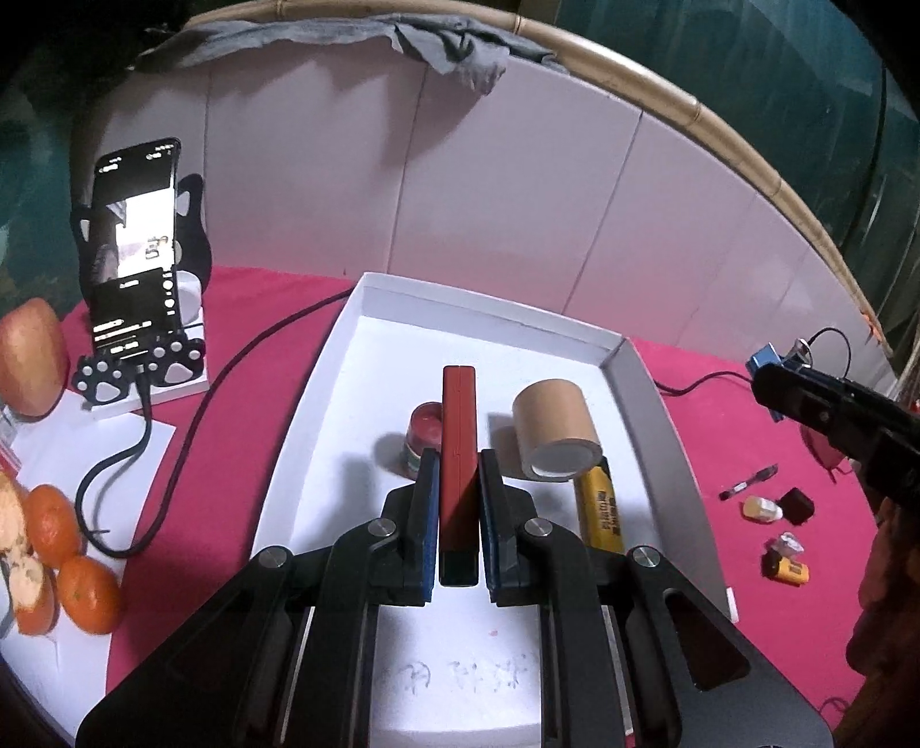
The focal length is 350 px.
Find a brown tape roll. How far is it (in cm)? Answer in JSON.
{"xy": [557, 437], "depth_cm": 18.9}
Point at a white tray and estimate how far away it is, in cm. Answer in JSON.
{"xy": [458, 663], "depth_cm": 12.7}
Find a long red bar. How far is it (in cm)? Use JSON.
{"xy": [458, 541], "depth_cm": 9.7}
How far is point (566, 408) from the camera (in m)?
0.20
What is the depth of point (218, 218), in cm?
26.2
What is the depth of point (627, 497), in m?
0.22
